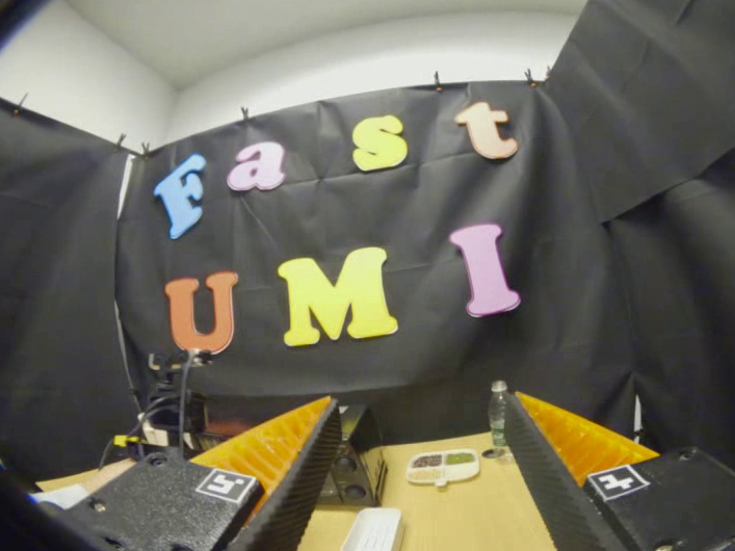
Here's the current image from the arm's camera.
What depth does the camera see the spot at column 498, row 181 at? About 101.5 cm.
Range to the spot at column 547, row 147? About 99.5 cm.
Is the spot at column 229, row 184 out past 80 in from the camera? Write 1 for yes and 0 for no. 0
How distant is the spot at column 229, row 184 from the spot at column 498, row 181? About 96.0 cm.
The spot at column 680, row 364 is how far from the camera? About 54.3 cm.
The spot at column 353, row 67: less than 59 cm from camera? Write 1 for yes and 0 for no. 0
